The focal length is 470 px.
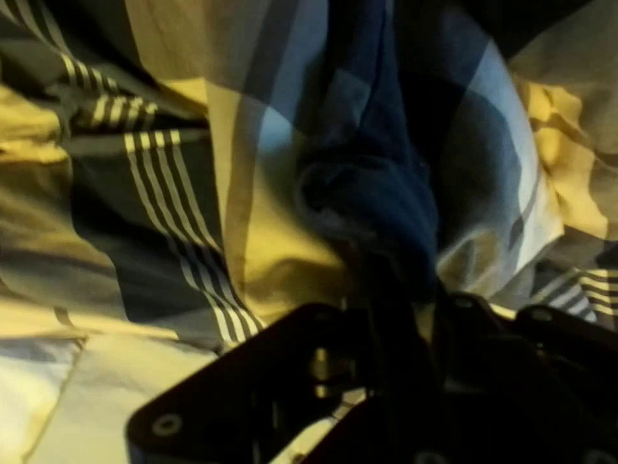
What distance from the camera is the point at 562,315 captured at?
0.120m

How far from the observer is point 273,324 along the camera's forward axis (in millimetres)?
116

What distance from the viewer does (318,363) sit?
4.68 inches

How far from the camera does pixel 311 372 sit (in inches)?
4.73

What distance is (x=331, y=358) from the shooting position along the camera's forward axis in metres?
0.120

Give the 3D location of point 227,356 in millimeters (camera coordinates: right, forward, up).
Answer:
(-18, 103, -27)

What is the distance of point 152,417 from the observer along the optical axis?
0.086 metres

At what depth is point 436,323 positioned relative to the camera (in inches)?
5.14

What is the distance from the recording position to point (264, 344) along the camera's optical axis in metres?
0.108

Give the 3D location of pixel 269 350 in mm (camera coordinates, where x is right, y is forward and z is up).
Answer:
(-9, 106, -26)

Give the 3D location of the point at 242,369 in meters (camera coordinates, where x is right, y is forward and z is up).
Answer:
(-0.014, 0.099, -0.029)

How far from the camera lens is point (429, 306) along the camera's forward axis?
5.37 inches
